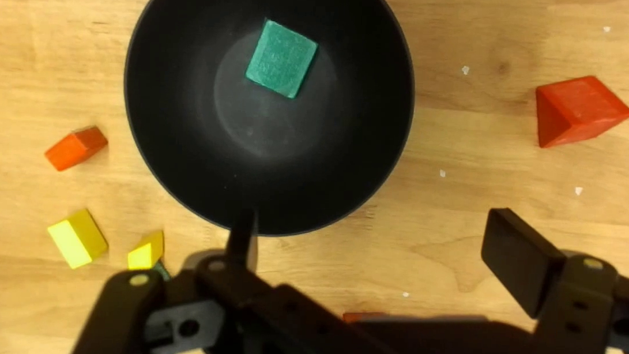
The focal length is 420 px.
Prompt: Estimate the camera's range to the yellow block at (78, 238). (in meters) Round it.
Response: That's 0.31 meters.

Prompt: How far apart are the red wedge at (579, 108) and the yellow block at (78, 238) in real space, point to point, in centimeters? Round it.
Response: Approximately 36 centimeters.

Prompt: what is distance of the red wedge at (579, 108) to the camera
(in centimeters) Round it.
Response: About 29 centimeters.

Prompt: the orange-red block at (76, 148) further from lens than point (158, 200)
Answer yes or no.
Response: no

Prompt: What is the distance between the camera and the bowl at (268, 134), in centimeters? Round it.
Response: It's 32 centimeters away.

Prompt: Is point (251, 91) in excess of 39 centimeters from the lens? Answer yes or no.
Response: no

